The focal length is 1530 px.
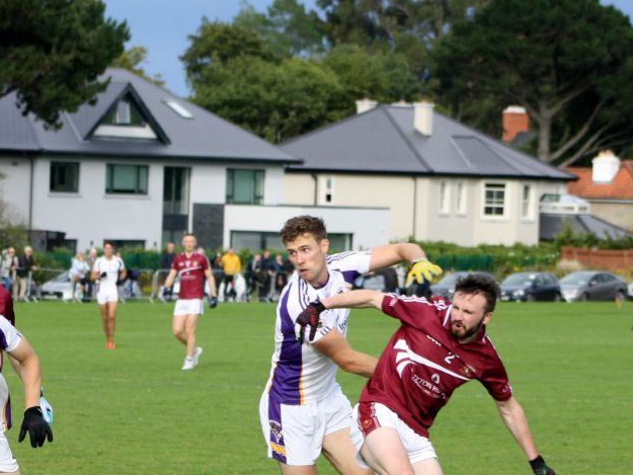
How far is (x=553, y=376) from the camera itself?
27.8m

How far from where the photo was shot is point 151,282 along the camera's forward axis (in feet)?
194

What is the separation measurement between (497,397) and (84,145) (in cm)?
6269

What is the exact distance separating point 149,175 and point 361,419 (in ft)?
209

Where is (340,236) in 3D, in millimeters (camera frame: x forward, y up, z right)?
(75697, 45, 1200)

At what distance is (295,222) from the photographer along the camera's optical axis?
9.54m

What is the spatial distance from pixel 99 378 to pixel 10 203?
46233 millimetres

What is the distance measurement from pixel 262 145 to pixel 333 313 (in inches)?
2646

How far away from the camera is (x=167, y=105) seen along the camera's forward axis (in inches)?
3013

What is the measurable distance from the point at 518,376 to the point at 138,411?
31.5ft

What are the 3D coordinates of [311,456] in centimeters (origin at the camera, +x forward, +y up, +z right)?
(962, -138, -3)

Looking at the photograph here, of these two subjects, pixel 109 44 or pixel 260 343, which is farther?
pixel 109 44

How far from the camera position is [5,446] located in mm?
8786

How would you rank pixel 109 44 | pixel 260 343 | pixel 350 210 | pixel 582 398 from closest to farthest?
1. pixel 582 398
2. pixel 260 343
3. pixel 109 44
4. pixel 350 210

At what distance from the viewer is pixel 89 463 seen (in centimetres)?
1556

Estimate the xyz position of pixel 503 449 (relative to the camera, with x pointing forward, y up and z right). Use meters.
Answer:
(17.81, -2.47, 2.19)

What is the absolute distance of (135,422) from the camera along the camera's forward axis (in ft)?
62.5

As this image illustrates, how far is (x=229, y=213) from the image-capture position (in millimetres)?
73920

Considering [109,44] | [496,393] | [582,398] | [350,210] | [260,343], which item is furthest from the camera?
[350,210]

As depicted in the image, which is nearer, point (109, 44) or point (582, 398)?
point (582, 398)

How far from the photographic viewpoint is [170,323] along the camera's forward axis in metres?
41.2

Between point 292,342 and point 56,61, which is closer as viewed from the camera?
point 292,342

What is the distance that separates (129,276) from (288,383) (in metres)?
44.7
